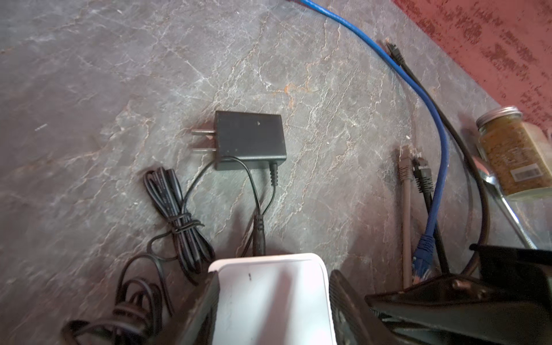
1. For this image, determine the depth of pixel <347, 298>. (Unit: cm)
7.4 centimeters
2. From where the camera stands, is pixel <277, 25> or pixel <353, 167> closer?
Pixel <353, 167>
3. Along the optical axis, what's the offset from pixel <57, 33> to pixel <497, 67> in cm?
24.8 centimeters
4. Find out if pixel <203, 99> is farther than 30 centimeters from the camera
(yes/no)
No
5. Taking 10 centimeters as the threshold, is pixel <146, 30> beyond it from the camera? (yes/no)
Yes
6. Give an estimate of the distance between pixel <353, 167> and pixel <146, 30>. (Unit: cm)
22.1 centimeters
7. Not the pixel distance, the real one: how far is pixel <347, 298> from pixel <497, 67> in cm?
58.0 centimeters
